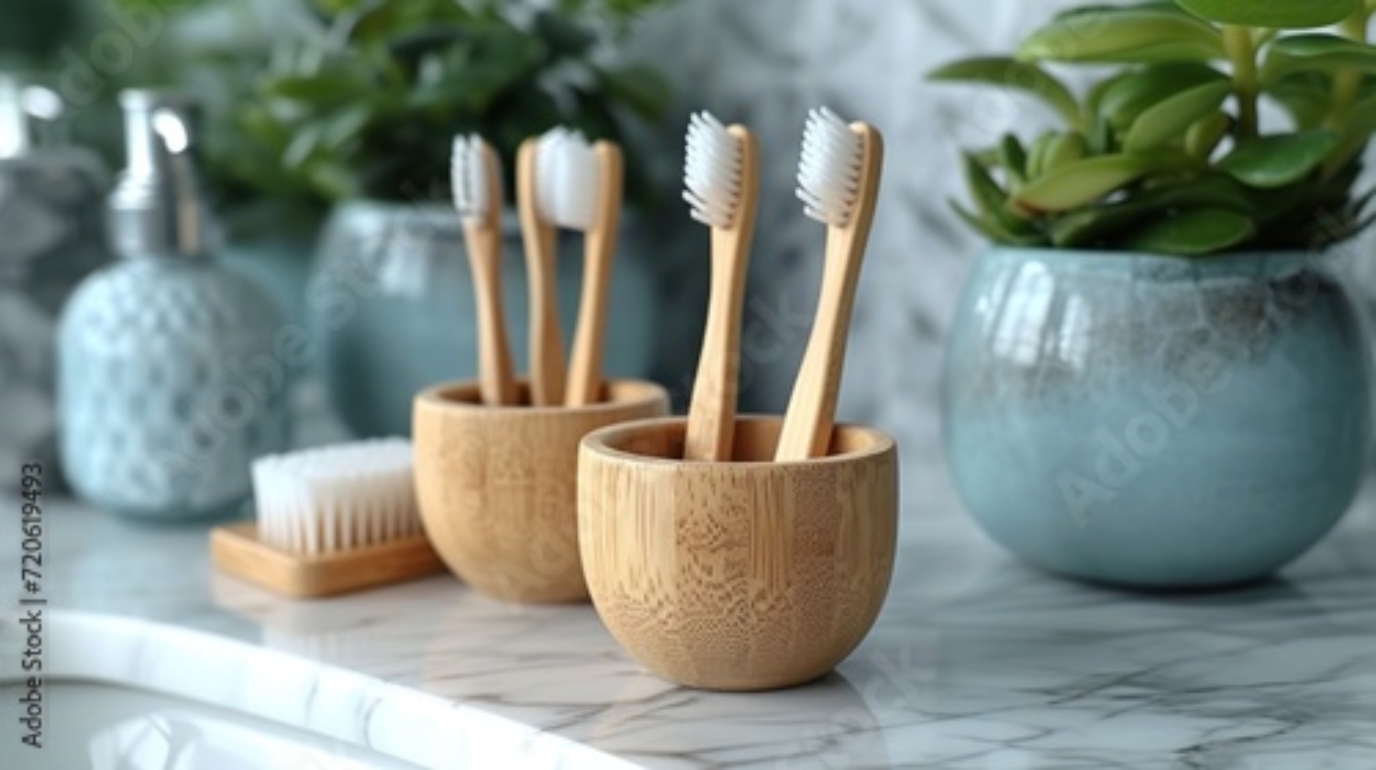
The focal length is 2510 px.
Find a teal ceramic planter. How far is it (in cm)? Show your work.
Location: (433, 309)
Edges: (306, 312), (656, 301)
Span in pixels = √((656 - 306)² + (312 - 301)²) = 350 px
Actual span ≈ 14.3 cm
Distance from the camera = focal length · actual span / span in pixels = 2510 · 14.3 / 350 = 102.6 cm
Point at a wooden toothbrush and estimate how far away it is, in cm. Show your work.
Location: (846, 240)
Edges: (807, 457), (848, 125)
Span in pixels = √((848 - 807)² + (457 - 125)²) = 335 px
Actual span ≈ 10.0 cm
Distance from the camera = focal length · actual span / span in pixels = 2510 · 10.0 / 335 = 74.9 cm
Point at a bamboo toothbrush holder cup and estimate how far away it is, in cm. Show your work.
Location: (736, 551)
Edges: (579, 540), (893, 562)
Span in pixels = √((893 - 579)² + (562 - 540)²) = 315 px
Actual span ≈ 9.2 cm
Distance from the camera = focal length · actual span / span in pixels = 2510 · 9.2 / 315 = 73.3 cm
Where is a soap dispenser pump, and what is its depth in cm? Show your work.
Location: (169, 345)
Edges: (158, 92), (174, 515)
Span in pixels = √((174 - 158)² + (515 - 92)²) = 423 px
Actual span ≈ 16.3 cm
Distance from the camera = focal length · actual span / span in pixels = 2510 · 16.3 / 423 = 96.7 cm
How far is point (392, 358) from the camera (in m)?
1.020
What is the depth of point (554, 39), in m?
1.036
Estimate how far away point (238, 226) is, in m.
1.145
